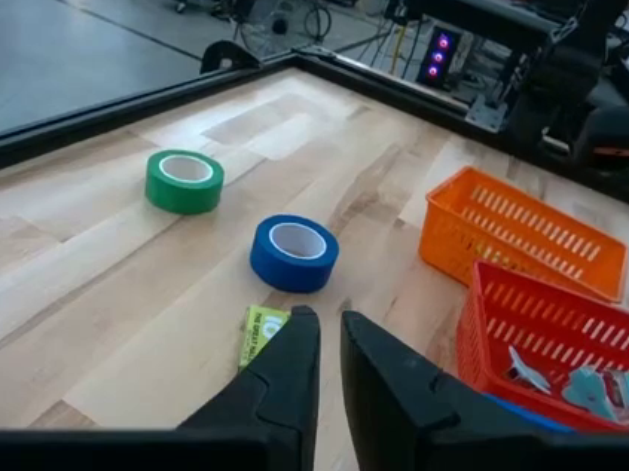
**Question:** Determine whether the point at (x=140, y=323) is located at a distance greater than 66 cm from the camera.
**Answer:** no

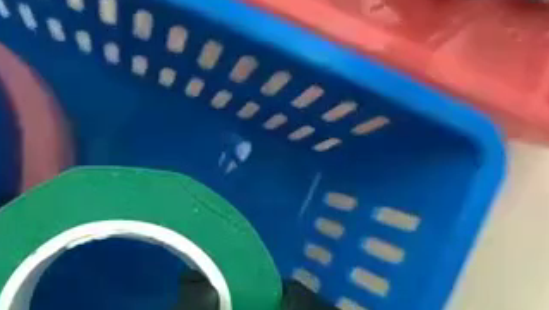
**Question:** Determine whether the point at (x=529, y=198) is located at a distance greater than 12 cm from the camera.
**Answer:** yes

